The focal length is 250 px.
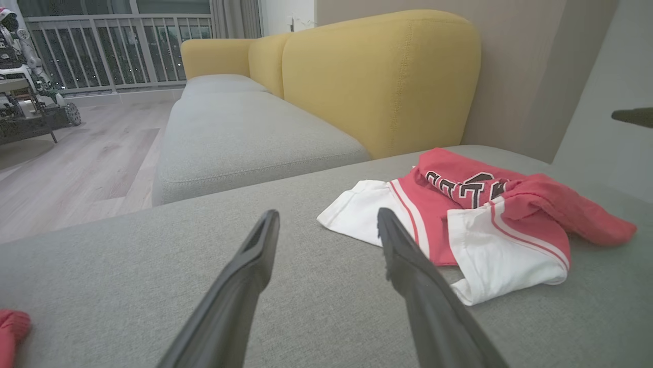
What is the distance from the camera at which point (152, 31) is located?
2974 millimetres

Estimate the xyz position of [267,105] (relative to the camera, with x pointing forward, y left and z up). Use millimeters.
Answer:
(1080, 258, 392)

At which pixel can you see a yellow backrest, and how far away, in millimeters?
(383, 76), 661 millimeters

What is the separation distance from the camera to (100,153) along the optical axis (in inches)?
62.67

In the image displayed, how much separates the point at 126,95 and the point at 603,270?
4195 millimetres

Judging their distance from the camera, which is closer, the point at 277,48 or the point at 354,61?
the point at 354,61

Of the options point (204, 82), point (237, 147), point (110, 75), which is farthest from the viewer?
point (110, 75)

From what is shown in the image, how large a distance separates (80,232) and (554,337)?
21.21 inches

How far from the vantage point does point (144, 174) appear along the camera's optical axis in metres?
1.292

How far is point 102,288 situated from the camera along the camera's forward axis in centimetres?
22.9

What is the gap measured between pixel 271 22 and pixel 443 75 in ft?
8.739

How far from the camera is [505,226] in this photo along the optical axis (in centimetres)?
26.4

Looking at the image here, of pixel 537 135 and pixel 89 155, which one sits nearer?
pixel 537 135

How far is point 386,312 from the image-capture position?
0.697 ft

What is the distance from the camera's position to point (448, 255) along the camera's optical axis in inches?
10.14

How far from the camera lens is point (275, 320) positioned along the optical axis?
204mm

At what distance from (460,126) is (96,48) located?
410.9 centimetres

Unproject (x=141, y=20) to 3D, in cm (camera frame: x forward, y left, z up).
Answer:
(288.1, 225.2, 212.1)
